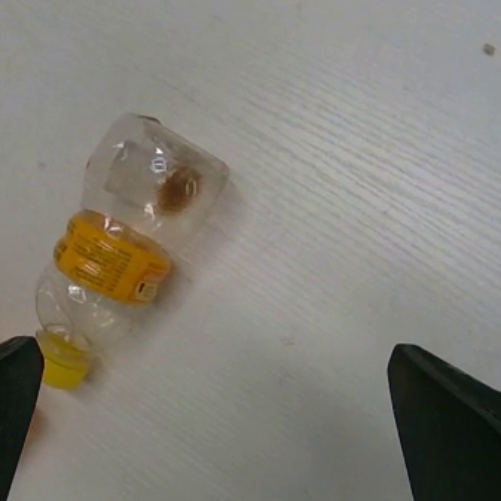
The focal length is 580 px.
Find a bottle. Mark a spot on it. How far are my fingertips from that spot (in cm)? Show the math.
Where the fingertips would meet: pixel (213, 357), depth ≈ 14.9 cm
Bottle: pixel (153, 186), depth ≈ 29.0 cm
Ahead = object depth − fingertip depth = 29.0 − 14.9 = 14.1 cm
Right of the fingertips ≈ -3.6 cm
Down from the fingertips ≈ -6.9 cm
Distance = √(ahead² + right² + down²) = √(14.1² + (-3.6)² + (-6.9)²) = 16.1 cm
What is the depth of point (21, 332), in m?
0.347
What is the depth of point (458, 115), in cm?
29.6
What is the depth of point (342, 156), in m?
0.309
